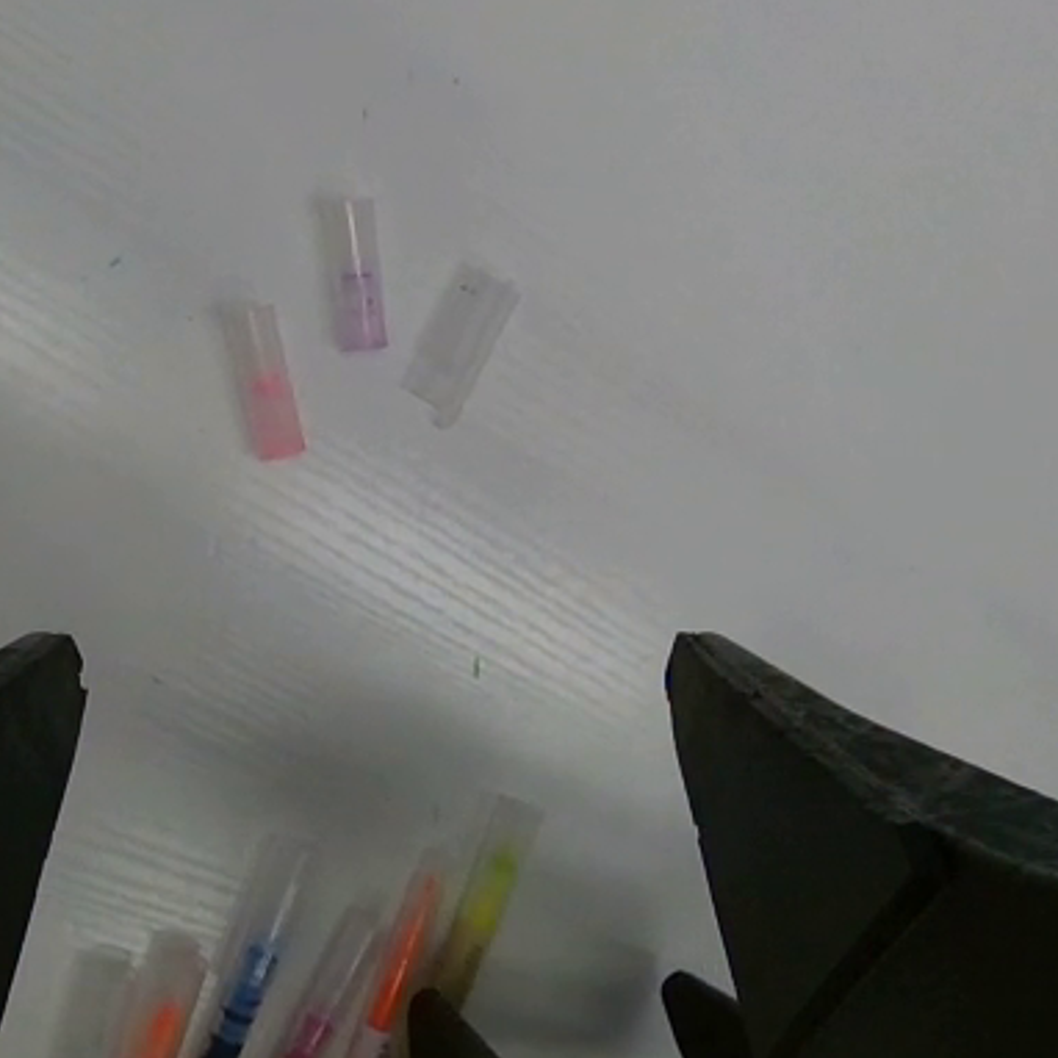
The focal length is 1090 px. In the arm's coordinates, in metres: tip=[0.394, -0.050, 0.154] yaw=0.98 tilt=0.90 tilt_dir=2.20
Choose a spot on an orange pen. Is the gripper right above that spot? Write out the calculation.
Orange pen: pixel (170, 979)
Spot straight below the gripper: (178, 572)
Gap right in the picture: about -0.004 m
Gap up in the picture: about -0.109 m
Picture right, in the arm's axes = (cos(yaw), sin(yaw)) = (cos(0.98), sin(0.98)) = (0.557, 0.830)
Picture up, in the arm's axes = (-sin(yaw), cos(yaw)) = (-0.830, 0.557)
Move = gap right * picture right + gap up * picture up = -0.004 * (0.557, 0.830) + (-0.109) * (-0.830, 0.557) = (0.088, -0.064) m
Target = tip + move = (0.394, -0.050) + (0.088, -0.064) = (0.482, -0.114) m
Distance to move = sqrt(0.088^2 + (-0.064)^2) = 0.109 m
Lined up (within 0.02 m)? 0.109 >= 0.02, so no
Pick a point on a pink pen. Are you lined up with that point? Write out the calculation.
Pink pen: pixel (347, 956)
Spot straight below the gripper: (178, 572)
Gap right in the picture: about 0.046 m
Gap up in the picture: about -0.112 m
Picture right, in the arm's axes = (cos(yaw), sin(yaw)) = (cos(0.98), sin(0.98)) = (0.557, 0.830)
Picture up, in the arm's axes = (-sin(yaw), cos(yaw)) = (-0.830, 0.557)
Move = gap right * picture right + gap up * picture up = 0.046 * (0.557, 0.830) + (-0.112) * (-0.830, 0.557) = (0.119, -0.024) m
Target = tip + move = (0.394, -0.050) + (0.119, -0.024) = (0.513, -0.074) m
Distance to move = sqrt(0.119^2 + (-0.024)^2) = 0.121 m
Lined up (within 0.02 m)? 0.121 >= 0.02, so no
